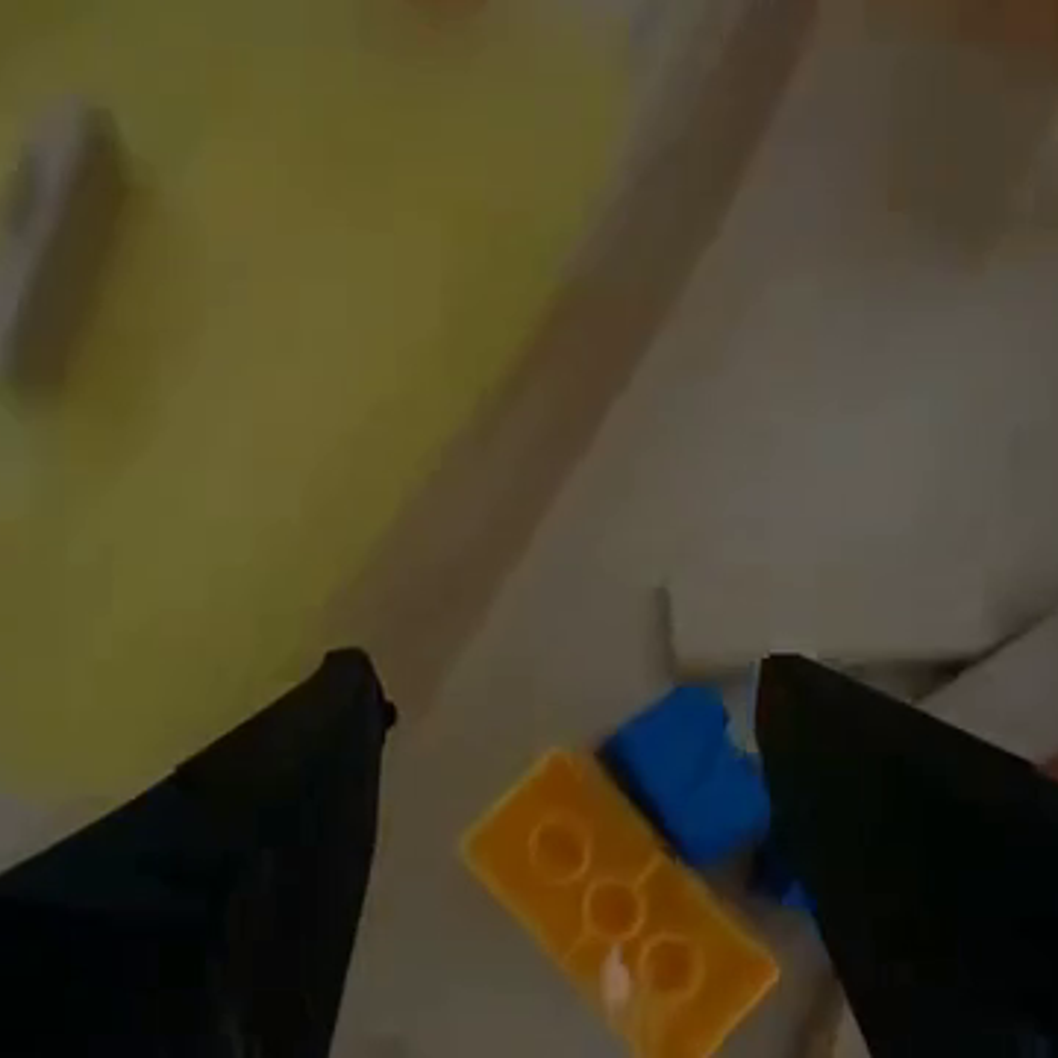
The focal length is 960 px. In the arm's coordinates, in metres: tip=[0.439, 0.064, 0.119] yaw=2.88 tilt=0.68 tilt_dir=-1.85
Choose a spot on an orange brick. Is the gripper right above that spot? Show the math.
Orange brick: pixel (621, 900)
Spot straight below the gripper: (539, 777)
Gap right in the image ~ 0.016 m
Gap up in the image ~ -0.025 m
Image right, in the arm's axes = (cos(yaw), sin(yaw)) = (cos(2.88), sin(2.88)) = (-0.966, 0.259)
Image up, in the arm's axes = (-sin(yaw), cos(yaw)) = (-0.259, -0.966)
Move = gap right * image right + gap up * image up = 0.016 * (-0.966, 0.259) + (-0.025) * (-0.259, -0.966) = (-0.009, 0.028) m
Target = tip + move = (0.439, 0.064) + (-0.009, 0.028) = (0.430, 0.092) m
Length of the move = sqrt((-0.009)**2 + 0.028**2) = 0.029 m
Lined up (within 0.02 m)? 0.029 >= 0.02, so no
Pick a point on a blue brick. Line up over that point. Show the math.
Blue brick: pixel (692, 771)
Spot straight below the gripper: (539, 777)
Gap right in the image ~ 0.031 m
Gap up in the image ~ 0.001 m
Image right, in the arm's axes = (cos(yaw), sin(yaw)) = (cos(2.88), sin(2.88)) = (-0.966, 0.259)
Image up, in the arm's axes = (-sin(yaw), cos(yaw)) = (-0.259, -0.966)
Move = gap right * image right + gap up * image up = 0.031 * (-0.966, 0.259) + 0.001 * (-0.259, -0.966) = (-0.030, 0.007) m
Target = tip + move = (0.439, 0.064) + (-0.030, 0.007) = (0.409, 0.071) m
Length of the move = sqrt((-0.030)**2 + 0.007**2) = 0.031 m
Lined up already (within 0.02 m)? 0.031 >= 0.02, so no
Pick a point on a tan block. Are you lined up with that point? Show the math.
Tan block: pixel (30, 251)
Spot straight below the gripper: (539, 777)
Gap right in the image ~ -0.122 m
Gap up in the image ~ 0.125 m
Image right, in the arm's axes = (cos(yaw), sin(yaw)) = (cos(2.88), sin(2.88)) = (-0.966, 0.259)
Image up, in the arm's axes = (-sin(yaw), cos(yaw)) = (-0.259, -0.966)
Move = gap right * image right + gap up * image up = -0.122 * (-0.966, 0.259) + 0.125 * (-0.259, -0.966) = (0.085, -0.152) m
Target = tip + move = (0.439, 0.064) + (0.085, -0.152) = (0.524, -0.088) m
Length of the move = sqrt(0.085**2 + (-0.152)**2) = 0.174 m
Lined up (within 0.02 m)? 0.174 >= 0.02, so no
